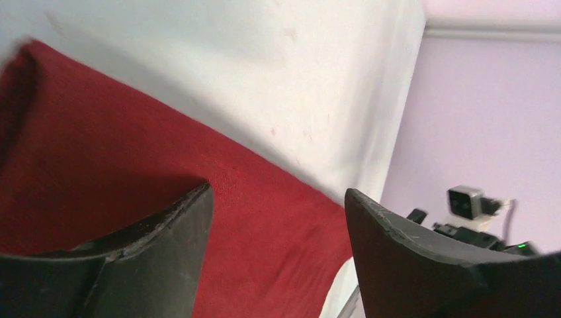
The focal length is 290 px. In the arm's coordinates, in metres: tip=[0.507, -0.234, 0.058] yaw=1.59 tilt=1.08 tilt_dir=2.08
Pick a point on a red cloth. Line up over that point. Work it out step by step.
Red cloth: pixel (106, 155)
Spot straight below the gripper: (220, 174)
Offset right in the image ≈ -0.057 m
Offset up in the image ≈ 0.036 m
Image right, in the arm's axes = (cos(yaw), sin(yaw)) = (cos(1.59), sin(1.59)) = (-0.019, 1.000)
Image up, in the arm's axes = (-sin(yaw), cos(yaw)) = (-1.000, -0.019)
Move = offset right · image right + offset up · image up = -0.057 · (-0.019, 1.000) + 0.036 · (-1.000, -0.019) = (-0.035, -0.058) m
New position = tip + move = (0.507, -0.234) + (-0.035, -0.058) = (0.472, -0.292) m
Length of the move = √((-0.035)² + (-0.058)²) = 0.068 m
Lined up before moving (within 0.02 m)? 0.068 ≥ 0.02, so no
